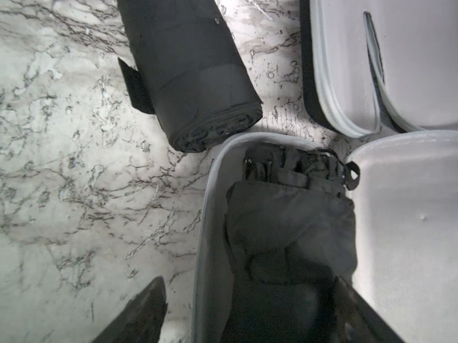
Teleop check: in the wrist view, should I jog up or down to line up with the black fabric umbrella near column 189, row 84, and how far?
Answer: 7.3 centimetres up
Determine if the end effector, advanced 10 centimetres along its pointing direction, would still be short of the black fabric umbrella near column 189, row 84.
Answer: no
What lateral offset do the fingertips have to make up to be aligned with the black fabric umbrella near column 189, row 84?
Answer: 2.9 centimetres left
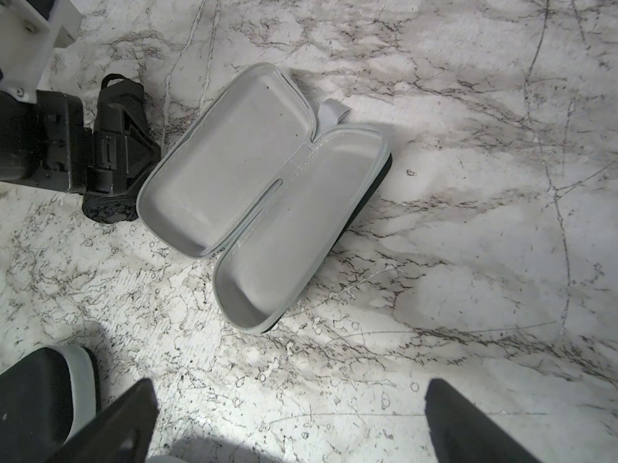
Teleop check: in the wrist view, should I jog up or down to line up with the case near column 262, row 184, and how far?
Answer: 1.0 centimetres up
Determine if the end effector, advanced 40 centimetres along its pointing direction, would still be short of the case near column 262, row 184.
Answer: no
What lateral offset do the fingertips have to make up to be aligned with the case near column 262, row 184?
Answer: 3.1 centimetres left
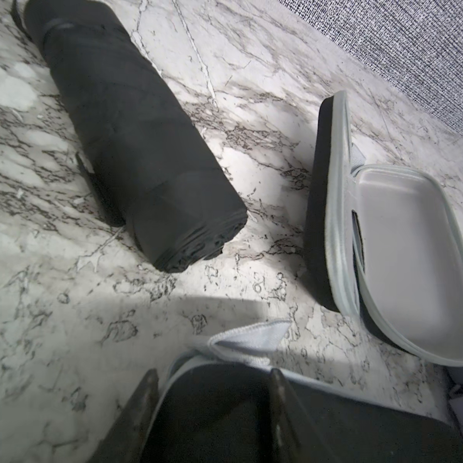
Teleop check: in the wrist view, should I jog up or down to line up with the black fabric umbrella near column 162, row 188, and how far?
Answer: 5.6 centimetres up
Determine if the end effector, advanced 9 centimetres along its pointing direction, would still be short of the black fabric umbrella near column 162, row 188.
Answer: no
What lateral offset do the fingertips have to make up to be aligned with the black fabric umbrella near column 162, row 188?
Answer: 1.9 centimetres left
